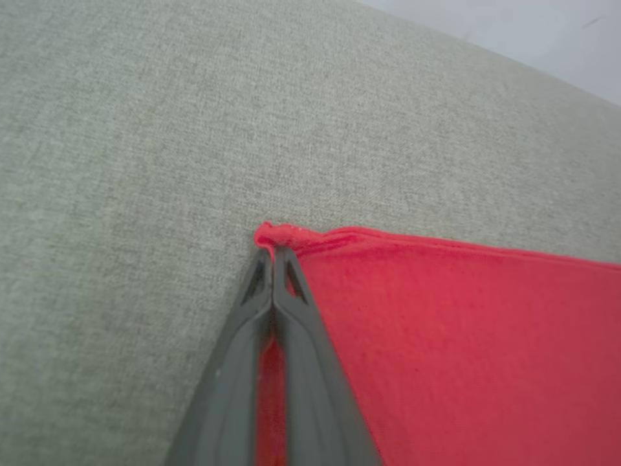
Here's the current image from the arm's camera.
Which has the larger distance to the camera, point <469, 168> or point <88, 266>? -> point <469, 168>
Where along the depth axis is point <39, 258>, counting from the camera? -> 2.9 inches
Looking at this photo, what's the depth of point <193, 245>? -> 3.5 inches
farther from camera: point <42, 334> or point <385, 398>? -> point <385, 398>
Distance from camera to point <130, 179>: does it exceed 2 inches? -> yes
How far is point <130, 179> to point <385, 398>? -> 3.9 inches
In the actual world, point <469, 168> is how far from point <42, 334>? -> 6.1 inches
